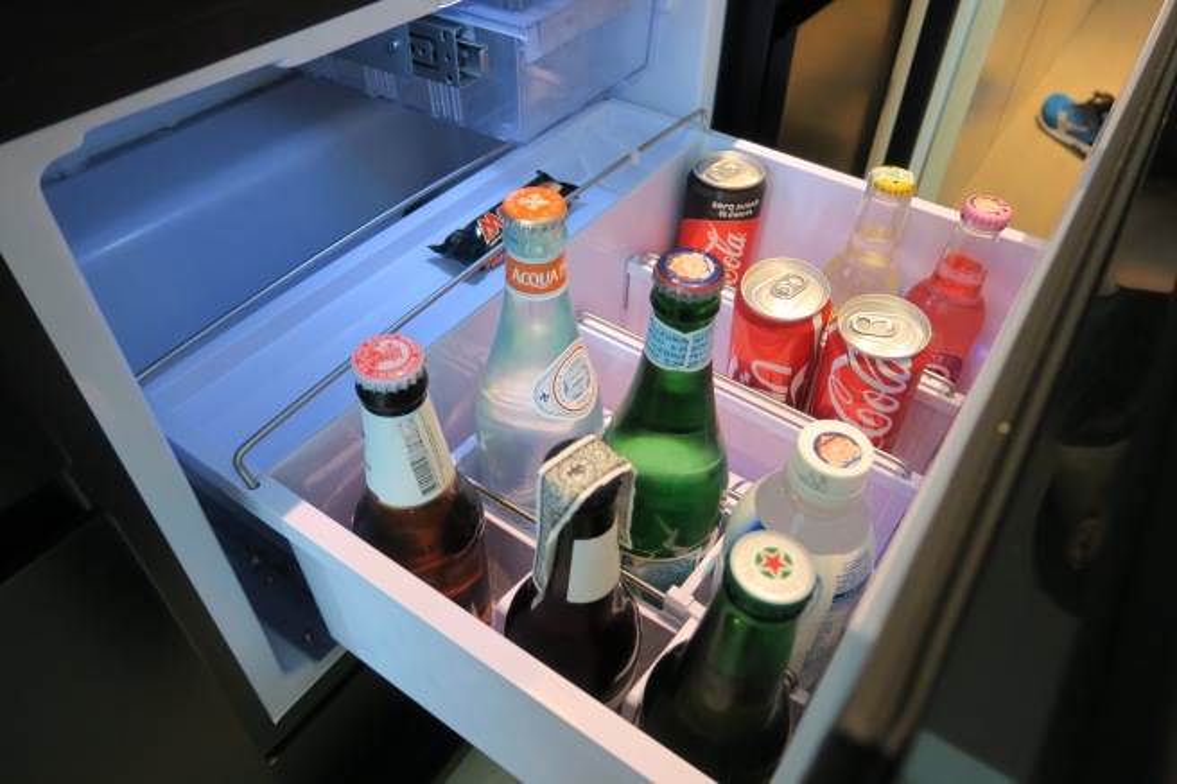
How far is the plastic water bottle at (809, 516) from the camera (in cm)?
47.4
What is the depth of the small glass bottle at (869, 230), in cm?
72.1
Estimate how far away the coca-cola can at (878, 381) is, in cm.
62.1
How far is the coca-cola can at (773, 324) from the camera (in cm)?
66.7
